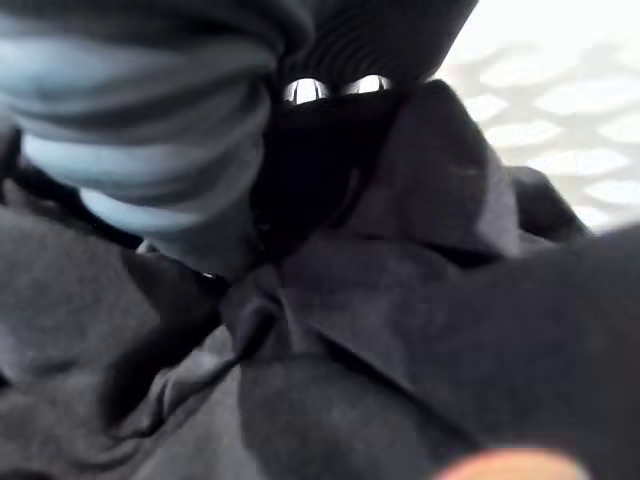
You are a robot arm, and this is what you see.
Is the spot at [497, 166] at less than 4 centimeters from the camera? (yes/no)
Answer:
No.
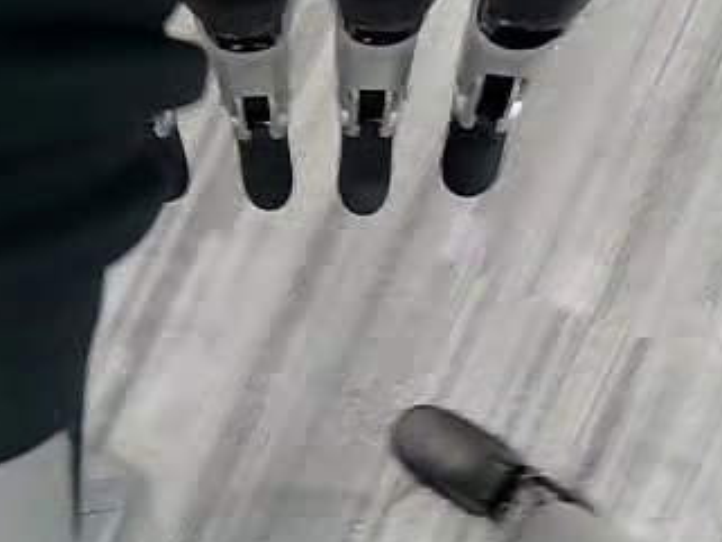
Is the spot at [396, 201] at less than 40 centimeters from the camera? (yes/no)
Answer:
No.
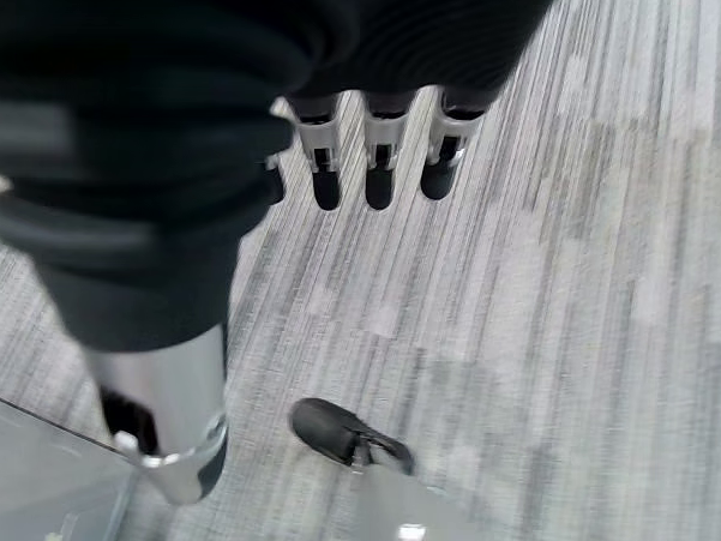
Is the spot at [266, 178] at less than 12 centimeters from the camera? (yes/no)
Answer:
Yes.
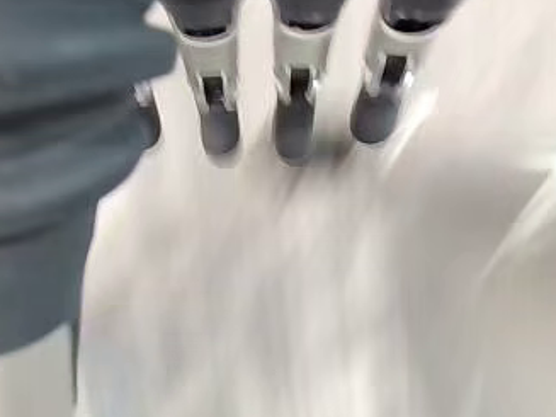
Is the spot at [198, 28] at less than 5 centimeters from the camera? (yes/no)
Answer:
No.
